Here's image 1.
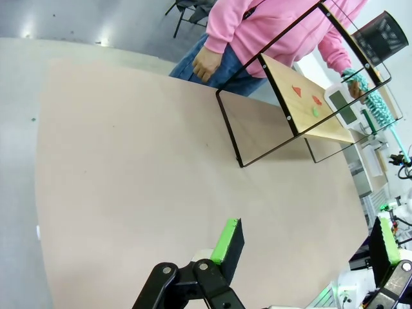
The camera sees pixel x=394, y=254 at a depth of 8.1 centimetres.
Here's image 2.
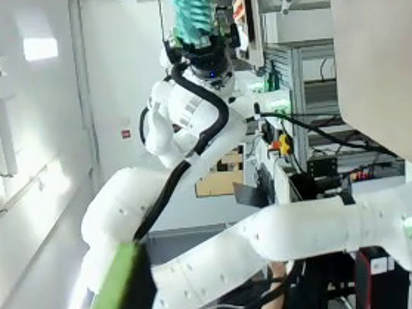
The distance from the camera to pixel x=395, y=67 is 82.1 centimetres.
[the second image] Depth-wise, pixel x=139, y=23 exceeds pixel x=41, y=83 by 137.0 centimetres.
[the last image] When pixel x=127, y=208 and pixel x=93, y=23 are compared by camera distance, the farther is pixel x=93, y=23.
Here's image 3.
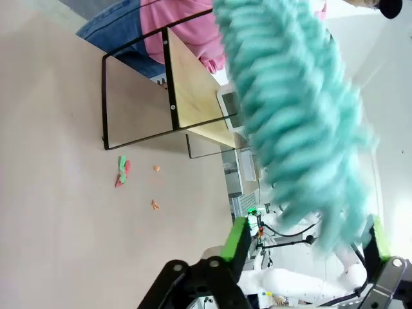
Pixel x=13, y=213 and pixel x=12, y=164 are 7.2 centimetres apart.
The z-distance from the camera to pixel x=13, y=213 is 23.7 centimetres.
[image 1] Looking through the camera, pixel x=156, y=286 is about 8.4 centimetres away.
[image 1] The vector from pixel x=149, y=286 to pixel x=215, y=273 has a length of 2.9 centimetres.
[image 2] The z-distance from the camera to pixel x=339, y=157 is 242.1 centimetres.
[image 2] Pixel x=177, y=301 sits 99.9 centimetres from the camera.
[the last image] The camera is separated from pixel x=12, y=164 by 25.3 centimetres.
